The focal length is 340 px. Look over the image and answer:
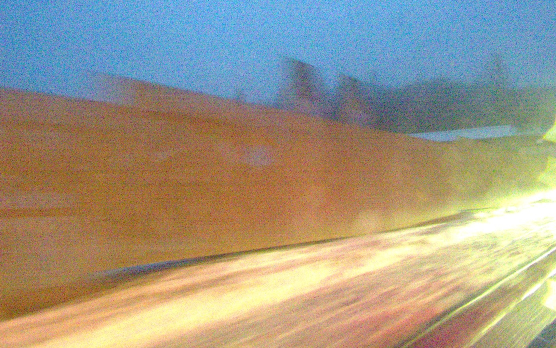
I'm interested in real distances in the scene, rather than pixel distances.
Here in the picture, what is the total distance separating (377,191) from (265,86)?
11.0 ft

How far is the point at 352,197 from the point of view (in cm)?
624

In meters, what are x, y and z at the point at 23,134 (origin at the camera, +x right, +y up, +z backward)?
(-2.33, 0.35, -3.07)

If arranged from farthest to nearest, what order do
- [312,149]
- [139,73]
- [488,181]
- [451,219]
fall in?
1. [488,181]
2. [451,219]
3. [312,149]
4. [139,73]

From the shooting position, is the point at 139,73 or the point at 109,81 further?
the point at 139,73

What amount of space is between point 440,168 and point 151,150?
7.31 metres

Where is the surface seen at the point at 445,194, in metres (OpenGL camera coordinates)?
(4.28, -0.49, -8.77)

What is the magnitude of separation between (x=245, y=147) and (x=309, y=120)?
1.37m

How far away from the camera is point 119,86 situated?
11.9 ft

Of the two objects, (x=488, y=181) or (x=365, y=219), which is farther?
(x=488, y=181)

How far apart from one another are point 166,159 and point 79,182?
92 centimetres

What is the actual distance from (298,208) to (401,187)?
3.12m

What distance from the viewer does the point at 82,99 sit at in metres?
3.40

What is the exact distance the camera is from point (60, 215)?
3.27m

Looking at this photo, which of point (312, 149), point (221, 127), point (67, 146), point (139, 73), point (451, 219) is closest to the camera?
point (67, 146)

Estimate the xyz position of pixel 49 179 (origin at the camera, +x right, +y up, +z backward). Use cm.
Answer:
(-218, -5, -320)

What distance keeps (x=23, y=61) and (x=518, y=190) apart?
1495 centimetres

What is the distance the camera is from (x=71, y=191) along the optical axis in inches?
131

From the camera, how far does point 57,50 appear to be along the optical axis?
123 inches

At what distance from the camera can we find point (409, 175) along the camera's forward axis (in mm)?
7594

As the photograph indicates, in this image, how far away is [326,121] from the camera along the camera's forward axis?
581 cm

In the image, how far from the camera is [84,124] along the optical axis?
3.42m

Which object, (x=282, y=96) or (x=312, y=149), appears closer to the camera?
(x=282, y=96)
